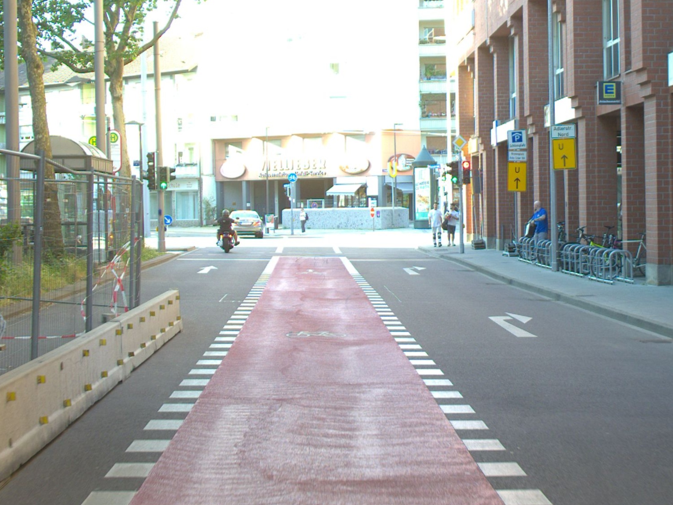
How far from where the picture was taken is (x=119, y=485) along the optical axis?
29.5 feet

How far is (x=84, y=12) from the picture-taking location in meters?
49.8

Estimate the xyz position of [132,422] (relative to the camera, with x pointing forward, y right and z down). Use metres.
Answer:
(11.58, -1.52, 1.26)

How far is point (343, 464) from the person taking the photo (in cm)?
970

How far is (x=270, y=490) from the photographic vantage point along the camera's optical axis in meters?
8.79

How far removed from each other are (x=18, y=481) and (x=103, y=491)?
49 centimetres

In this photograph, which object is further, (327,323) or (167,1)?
(167,1)

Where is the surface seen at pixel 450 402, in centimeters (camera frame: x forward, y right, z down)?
(1289, 96, 125)

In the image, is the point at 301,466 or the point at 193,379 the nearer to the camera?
the point at 301,466

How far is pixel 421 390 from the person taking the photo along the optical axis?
44.9ft

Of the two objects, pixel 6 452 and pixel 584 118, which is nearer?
pixel 6 452

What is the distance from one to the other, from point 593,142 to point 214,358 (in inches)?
865

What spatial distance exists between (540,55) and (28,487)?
37243 mm

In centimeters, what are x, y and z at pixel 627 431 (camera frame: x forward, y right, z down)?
(1117, 211, 129)

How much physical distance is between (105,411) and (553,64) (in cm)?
3376

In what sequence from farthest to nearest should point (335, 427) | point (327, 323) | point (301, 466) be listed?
point (327, 323)
point (335, 427)
point (301, 466)

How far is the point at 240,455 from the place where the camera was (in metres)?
10.1

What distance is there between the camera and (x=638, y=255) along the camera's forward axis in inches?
1236

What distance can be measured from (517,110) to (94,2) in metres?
15.0

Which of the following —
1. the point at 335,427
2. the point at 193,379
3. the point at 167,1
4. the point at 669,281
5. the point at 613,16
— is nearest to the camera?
the point at 335,427

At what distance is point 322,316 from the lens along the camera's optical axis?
75.4 feet

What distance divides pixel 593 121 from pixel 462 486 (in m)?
29.0

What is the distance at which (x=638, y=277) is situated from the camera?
3155 centimetres
